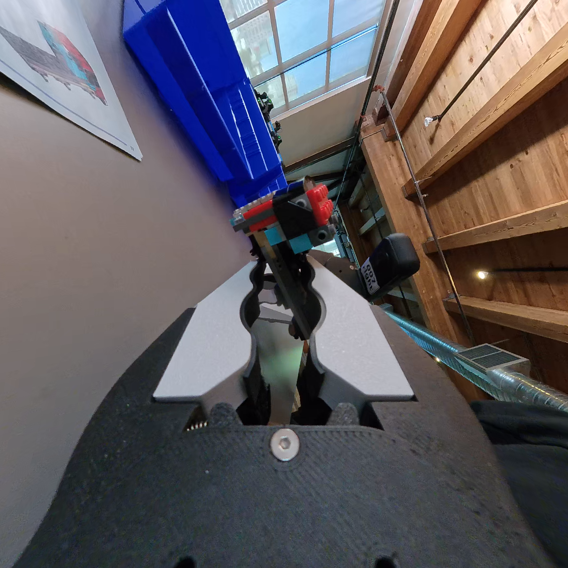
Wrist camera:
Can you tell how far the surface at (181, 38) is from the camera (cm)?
Looking through the camera, the surface at (181, 38) is about 22 cm away.

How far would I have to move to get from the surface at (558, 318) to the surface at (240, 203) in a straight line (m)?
The vector from the surface at (558, 318) to the surface at (240, 203) has a length of 3.84 m.

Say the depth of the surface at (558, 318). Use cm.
The camera is separated from the surface at (558, 318) by 263 cm.

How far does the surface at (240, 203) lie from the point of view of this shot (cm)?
Relative to the camera, the surface at (240, 203) sits at a depth of 43 cm.

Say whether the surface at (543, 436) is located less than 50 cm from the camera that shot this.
Yes

